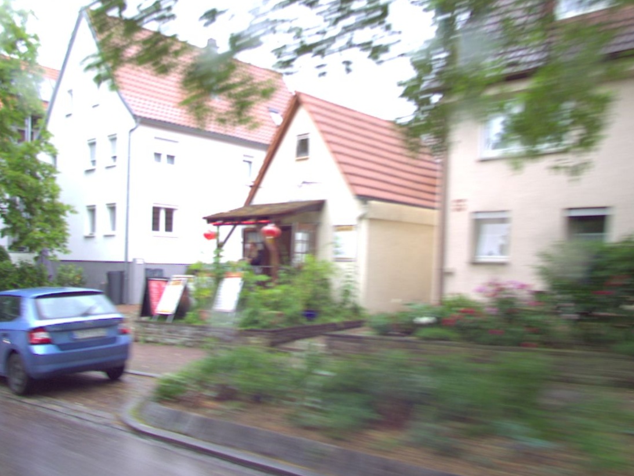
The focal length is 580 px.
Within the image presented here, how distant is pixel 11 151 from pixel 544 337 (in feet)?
56.5

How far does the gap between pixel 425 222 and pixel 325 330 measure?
17.2 ft

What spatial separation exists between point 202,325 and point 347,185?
5068 mm

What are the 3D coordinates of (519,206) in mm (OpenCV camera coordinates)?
(4137, -605, 12244)

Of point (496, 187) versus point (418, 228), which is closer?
point (496, 187)

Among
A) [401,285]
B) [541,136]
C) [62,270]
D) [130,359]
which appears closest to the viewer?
[130,359]

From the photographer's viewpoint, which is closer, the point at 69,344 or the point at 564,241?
the point at 69,344

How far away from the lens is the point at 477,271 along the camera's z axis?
1269 centimetres

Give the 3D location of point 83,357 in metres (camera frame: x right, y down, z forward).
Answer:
(-3.22, 1.60, 7.72)

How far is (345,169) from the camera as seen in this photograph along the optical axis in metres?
14.4

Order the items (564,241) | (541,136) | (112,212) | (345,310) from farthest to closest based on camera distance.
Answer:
(112,212)
(345,310)
(541,136)
(564,241)

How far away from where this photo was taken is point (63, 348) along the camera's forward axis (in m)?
7.66

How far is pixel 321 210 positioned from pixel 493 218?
4.33 metres

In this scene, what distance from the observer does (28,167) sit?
16896 millimetres

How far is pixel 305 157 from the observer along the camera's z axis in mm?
15651

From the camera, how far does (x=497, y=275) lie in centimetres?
1040

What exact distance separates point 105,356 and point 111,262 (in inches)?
558

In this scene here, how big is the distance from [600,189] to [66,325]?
382 inches

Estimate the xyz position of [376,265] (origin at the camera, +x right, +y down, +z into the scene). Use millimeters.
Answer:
(1449, 671, 14457)

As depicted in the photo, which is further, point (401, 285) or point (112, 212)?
point (112, 212)

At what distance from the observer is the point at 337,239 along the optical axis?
1469 cm

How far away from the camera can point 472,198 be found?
1290 cm

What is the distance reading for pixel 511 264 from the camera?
40.3 ft
